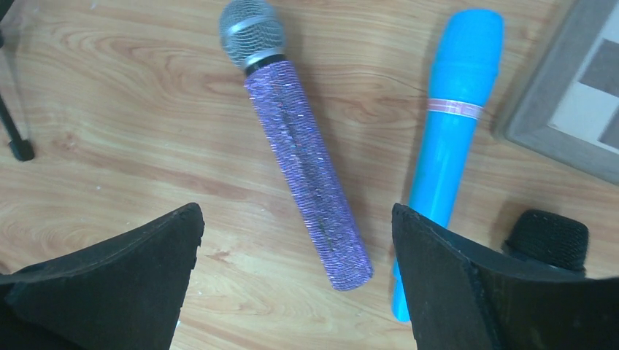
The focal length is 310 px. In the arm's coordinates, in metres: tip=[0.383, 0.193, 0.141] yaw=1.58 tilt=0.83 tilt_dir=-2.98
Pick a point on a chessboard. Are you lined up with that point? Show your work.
Chessboard: pixel (577, 95)
Spot straight below the gripper: (319, 190)
Offset right in the image: about 0.177 m
Offset up in the image: about 0.066 m
Image right, in the arm's axes = (cos(yaw), sin(yaw)) = (cos(1.58), sin(1.58)) = (-0.009, 1.000)
Image up, in the arm's axes = (-sin(yaw), cos(yaw)) = (-1.000, -0.009)
Move = offset right * image right + offset up * image up = 0.177 * (-0.009, 1.000) + 0.066 * (-1.000, -0.009) = (-0.068, 0.176) m
Target = tip + move = (0.383, 0.193) + (-0.068, 0.176) = (0.315, 0.369) m
Length of the move = sqrt((-0.068)^2 + 0.176^2) = 0.189 m
Lined up (within 0.02 m)? 0.189 >= 0.02, so no
